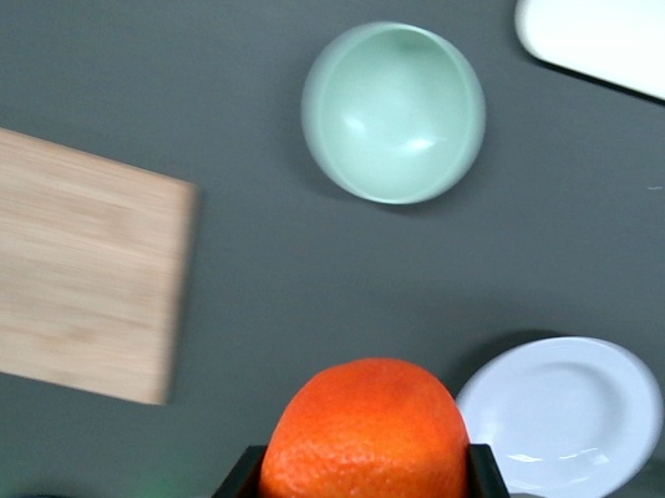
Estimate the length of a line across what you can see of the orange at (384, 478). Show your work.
Actual span: about 5.8 cm
Endpoints: (260, 478), (466, 478)
Span in pixels = 466 - 260 = 206 px
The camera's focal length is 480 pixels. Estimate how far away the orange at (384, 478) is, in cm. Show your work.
Distance = focal length * actual span / span in pixels = 480 * 5.8 / 206 = 13.5 cm
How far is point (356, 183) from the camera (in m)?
0.411
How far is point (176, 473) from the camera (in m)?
0.554
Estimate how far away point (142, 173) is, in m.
0.431
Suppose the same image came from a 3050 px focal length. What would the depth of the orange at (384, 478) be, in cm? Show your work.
Distance = focal length * actual span / span in pixels = 3050 * 5.8 / 206 = 85.9 cm
